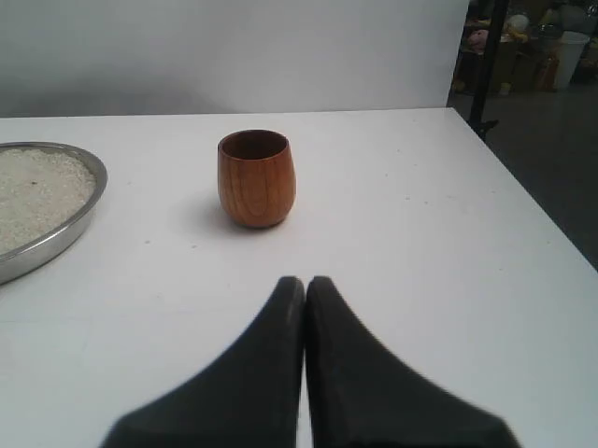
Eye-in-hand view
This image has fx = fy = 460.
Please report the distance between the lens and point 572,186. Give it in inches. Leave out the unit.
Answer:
82.7
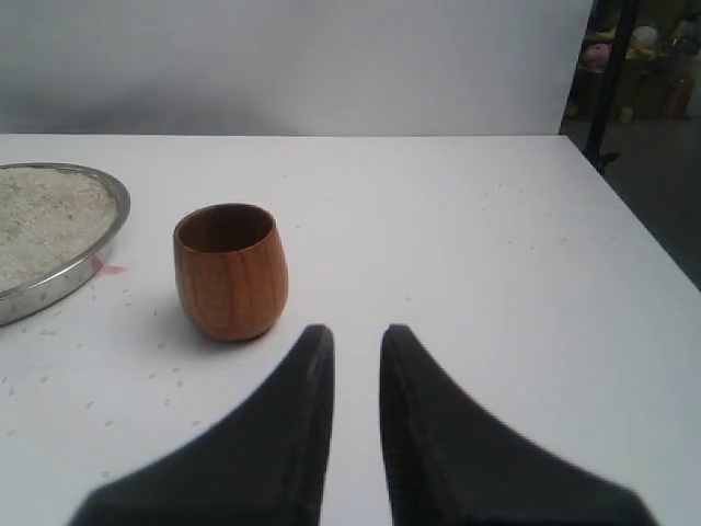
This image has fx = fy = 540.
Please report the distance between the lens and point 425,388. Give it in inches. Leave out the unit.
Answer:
3.5
